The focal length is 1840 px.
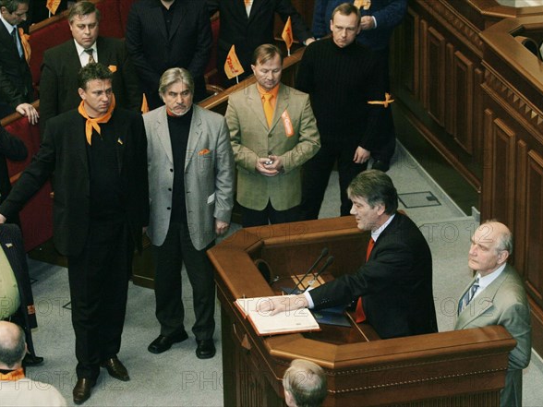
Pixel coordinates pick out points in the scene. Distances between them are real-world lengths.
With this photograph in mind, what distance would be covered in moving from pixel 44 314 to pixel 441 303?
2437 mm

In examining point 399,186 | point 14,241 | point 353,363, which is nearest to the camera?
point 353,363

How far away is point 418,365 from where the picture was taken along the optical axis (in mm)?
7093

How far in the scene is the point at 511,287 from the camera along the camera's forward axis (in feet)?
24.8

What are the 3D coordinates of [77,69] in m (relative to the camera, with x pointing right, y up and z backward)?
(-1.16, 0.80, -10.93)

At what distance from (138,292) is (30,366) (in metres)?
1.47

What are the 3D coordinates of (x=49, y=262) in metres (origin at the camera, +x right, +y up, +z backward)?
(-1.49, -0.40, -12.33)

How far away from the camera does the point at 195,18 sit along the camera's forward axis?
11.8 m

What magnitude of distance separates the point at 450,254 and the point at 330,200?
5.18 ft

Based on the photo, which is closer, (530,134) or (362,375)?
(362,375)

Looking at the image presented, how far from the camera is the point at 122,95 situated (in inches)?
436

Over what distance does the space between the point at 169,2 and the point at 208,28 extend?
32cm

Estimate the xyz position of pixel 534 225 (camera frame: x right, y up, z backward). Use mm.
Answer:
(1460, -123, -10208)

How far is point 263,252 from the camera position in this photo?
28.7 ft

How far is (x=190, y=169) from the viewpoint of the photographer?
32.6ft

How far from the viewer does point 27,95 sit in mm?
12177

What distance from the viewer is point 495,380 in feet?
24.0

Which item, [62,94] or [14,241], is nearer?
[14,241]

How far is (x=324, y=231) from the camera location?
8.86m

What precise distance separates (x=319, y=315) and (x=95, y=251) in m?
1.83

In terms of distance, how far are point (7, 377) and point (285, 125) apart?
3902 millimetres

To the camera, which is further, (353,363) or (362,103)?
(362,103)

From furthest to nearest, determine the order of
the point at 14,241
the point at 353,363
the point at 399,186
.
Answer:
the point at 399,186, the point at 14,241, the point at 353,363
